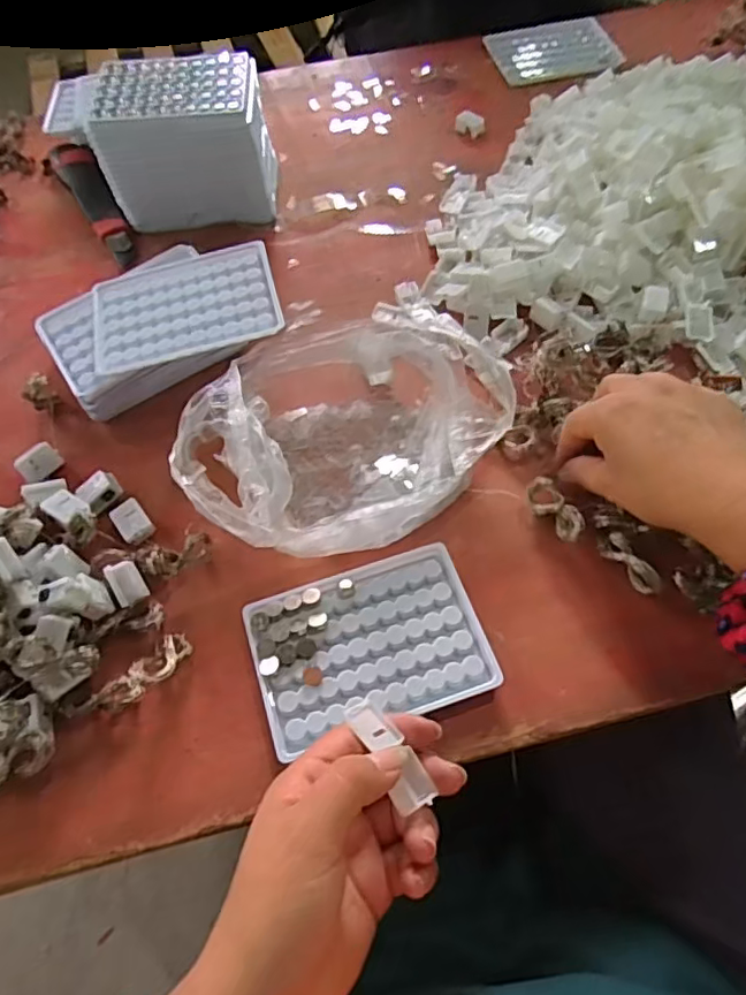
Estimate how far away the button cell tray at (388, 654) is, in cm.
38.6
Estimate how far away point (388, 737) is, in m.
0.307
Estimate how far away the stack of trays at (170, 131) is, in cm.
56.8
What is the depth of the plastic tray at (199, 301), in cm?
46.8
